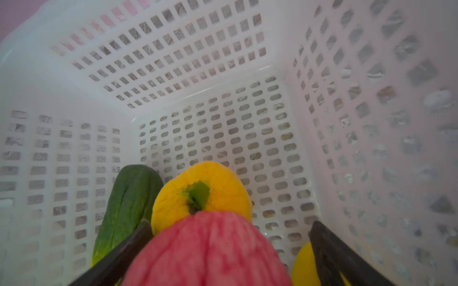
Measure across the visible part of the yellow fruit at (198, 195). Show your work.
Real size ≈ 5.9 cm
Edge pixels: (155, 201), (245, 189)
Size in pixels = √((245 − 155)² + (201 − 189)²) = 91 px
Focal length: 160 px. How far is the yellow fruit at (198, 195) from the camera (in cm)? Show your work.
Distance from the camera = focal length × real size / size in pixels = 160 × 5.9 / 91 = 10.4 cm
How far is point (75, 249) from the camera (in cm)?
13.5
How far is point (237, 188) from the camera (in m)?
0.100
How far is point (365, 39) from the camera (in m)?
0.074
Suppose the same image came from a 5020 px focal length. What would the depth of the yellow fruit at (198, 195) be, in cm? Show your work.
Distance from the camera = focal length × real size / size in pixels = 5020 × 5.9 / 91 = 325.5 cm
